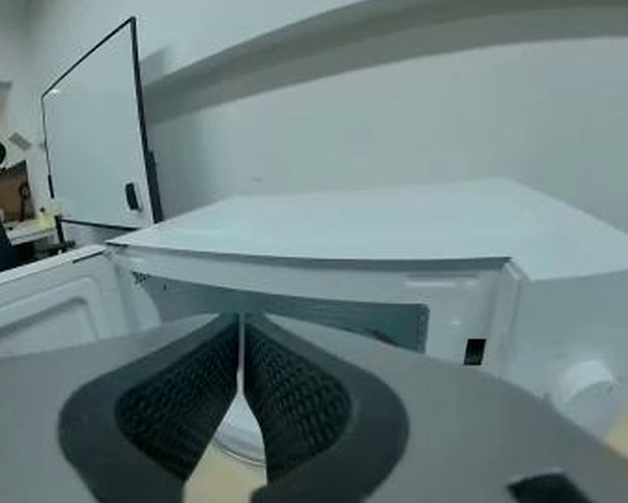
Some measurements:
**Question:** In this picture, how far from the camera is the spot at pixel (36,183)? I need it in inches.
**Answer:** ~73.8 inches

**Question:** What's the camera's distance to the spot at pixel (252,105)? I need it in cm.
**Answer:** ~98.6 centimeters

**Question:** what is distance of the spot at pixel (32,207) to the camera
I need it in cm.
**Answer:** ~205.4 centimeters

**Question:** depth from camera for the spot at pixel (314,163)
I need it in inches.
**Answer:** ~38.7 inches

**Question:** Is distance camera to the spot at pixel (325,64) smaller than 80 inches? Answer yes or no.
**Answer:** Yes

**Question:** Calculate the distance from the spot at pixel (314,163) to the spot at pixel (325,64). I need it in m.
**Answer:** ~0.354 meters

